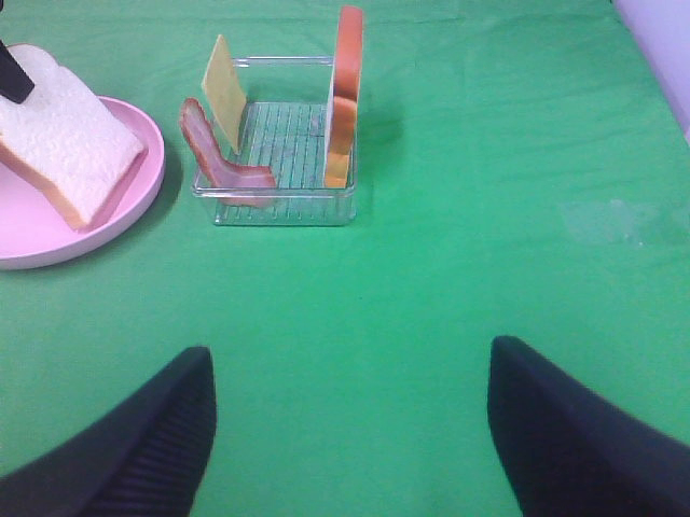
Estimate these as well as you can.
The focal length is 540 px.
(1) In this picture, how far from the camera is pixel column 406, row 251, in cm?
Solution: 44.4
(2) Taking depth into account, what's the distance between pixel column 602, row 251 and pixel column 367, row 125, in cm?
Solution: 24.7
(3) Tell me the distance from the viewpoint to pixel column 84, row 294. I need it in cm.
Solution: 42.3
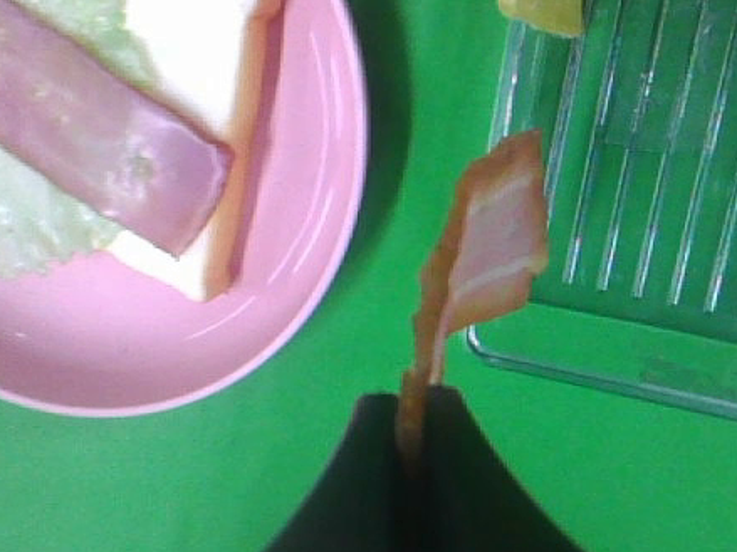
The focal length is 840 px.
(4) In this picture, how far from the camera is pixel column 457, row 339, in cm?
Solution: 29.3
(5) Taking depth into account, what's the distance between pixel column 88, row 354 and pixel column 472, row 349, in cm?
Solution: 14.1
(6) Tell me the distance from the viewpoint to pixel column 472, row 349. I need it in cm.
Solution: 29.1
